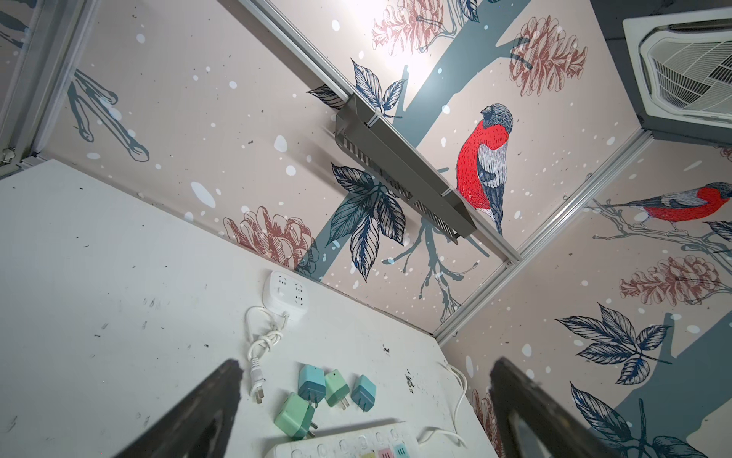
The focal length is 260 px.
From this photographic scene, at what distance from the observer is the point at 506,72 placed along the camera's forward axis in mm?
648

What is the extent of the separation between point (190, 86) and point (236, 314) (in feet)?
1.349

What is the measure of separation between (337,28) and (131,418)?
63.8cm

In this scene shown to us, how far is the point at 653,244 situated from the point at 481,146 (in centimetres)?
50.0

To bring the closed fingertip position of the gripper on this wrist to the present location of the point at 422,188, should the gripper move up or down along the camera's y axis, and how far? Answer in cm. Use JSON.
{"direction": "up", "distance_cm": 11.7}

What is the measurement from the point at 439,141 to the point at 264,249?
53.6 cm

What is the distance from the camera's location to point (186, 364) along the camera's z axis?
0.351 m

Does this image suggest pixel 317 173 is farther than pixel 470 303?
No

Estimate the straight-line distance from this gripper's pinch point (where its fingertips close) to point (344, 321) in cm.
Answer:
61.1

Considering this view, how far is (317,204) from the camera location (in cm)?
67.4

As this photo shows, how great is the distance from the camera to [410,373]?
701 millimetres

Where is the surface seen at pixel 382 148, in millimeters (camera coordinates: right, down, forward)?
(34, -127, 468)

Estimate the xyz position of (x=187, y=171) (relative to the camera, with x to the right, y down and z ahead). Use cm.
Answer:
(-37.9, -10.4, 55.2)

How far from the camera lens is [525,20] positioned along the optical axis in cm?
60.4

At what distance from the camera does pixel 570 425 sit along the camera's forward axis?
63 mm

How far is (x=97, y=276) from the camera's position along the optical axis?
0.356 meters

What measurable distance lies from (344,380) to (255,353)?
20.4 centimetres

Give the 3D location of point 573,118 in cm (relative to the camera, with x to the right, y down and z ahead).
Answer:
(61.0, -28.6, 74.9)

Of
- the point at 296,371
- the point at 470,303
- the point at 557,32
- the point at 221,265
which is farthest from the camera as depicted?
the point at 470,303

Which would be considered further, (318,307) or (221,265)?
(318,307)

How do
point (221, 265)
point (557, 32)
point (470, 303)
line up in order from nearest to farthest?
1. point (221, 265)
2. point (557, 32)
3. point (470, 303)

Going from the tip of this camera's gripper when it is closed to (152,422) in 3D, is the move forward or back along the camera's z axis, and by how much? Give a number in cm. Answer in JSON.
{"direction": "forward", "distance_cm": 19.2}

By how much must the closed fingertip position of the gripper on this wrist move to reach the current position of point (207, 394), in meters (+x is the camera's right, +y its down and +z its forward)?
(-0.046, -0.004, -0.018)

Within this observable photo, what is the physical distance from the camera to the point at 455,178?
750 millimetres

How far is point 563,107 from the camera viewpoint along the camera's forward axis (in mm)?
727

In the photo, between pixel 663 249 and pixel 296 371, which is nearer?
pixel 296 371

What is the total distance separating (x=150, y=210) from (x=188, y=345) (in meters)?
0.286
